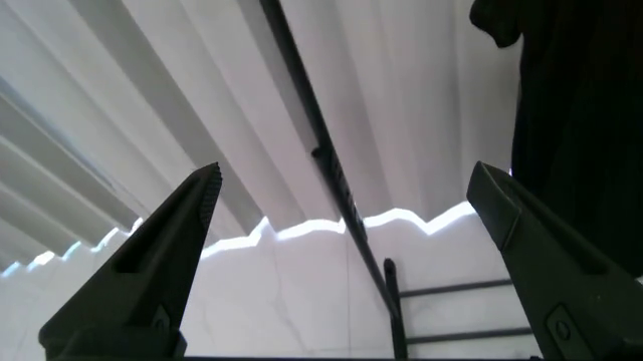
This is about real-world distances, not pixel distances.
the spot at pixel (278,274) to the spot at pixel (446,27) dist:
96.3cm
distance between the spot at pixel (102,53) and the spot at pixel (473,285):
122.9cm
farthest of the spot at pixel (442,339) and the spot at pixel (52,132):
the spot at pixel (52,132)
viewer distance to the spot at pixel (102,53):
81.9cm
